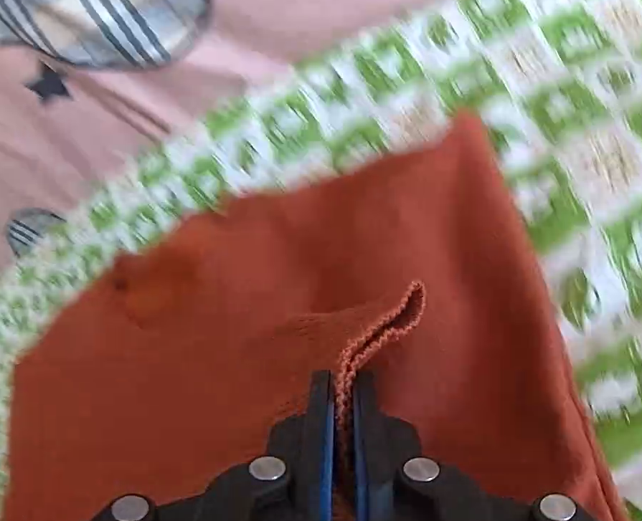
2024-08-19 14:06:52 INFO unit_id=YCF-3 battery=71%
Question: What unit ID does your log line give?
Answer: The log line gives the unit ID as YCF-3.

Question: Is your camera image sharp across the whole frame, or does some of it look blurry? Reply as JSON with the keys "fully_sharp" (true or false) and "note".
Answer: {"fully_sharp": false, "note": "The image looks soft, with blur in parts of the patterned background."}

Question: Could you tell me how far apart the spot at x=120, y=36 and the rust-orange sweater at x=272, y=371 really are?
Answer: 0.274 meters

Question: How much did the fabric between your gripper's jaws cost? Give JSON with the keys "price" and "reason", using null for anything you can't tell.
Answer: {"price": null, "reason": "The price can't be told from a photo."}

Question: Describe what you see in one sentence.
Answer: My black gripper is pinching a fold of rust-orange fabric that lies on a green and white patterned surface, with pink fabric bearing a dark star at the upper left.

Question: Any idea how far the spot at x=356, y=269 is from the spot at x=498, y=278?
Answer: 0.066 meters

